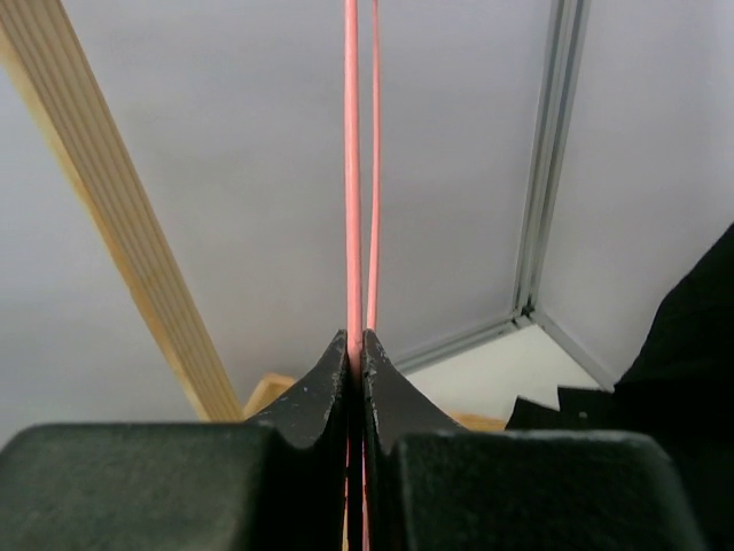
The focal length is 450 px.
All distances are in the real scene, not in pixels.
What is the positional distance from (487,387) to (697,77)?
1.467 ft

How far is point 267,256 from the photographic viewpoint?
22.15 inches

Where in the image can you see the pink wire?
(351, 172)

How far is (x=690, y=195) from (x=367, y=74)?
365 millimetres

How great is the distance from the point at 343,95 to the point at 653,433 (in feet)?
1.728

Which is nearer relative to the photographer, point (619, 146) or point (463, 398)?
point (619, 146)

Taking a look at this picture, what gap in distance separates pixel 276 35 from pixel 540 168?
40.1 centimetres

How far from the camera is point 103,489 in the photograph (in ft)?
0.103

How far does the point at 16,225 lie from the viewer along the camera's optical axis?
431 millimetres

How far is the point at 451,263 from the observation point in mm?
694

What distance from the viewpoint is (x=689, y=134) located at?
0.449 meters

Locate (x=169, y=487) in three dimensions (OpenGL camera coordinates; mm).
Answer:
(-14, -15, -31)

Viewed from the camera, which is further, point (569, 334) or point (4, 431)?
point (569, 334)

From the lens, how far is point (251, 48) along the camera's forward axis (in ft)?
1.392

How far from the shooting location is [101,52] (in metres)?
0.381

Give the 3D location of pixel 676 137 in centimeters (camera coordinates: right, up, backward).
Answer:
(32.2, 14.8, -46.3)

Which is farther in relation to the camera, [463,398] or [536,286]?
[536,286]

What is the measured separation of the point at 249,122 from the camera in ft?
1.519
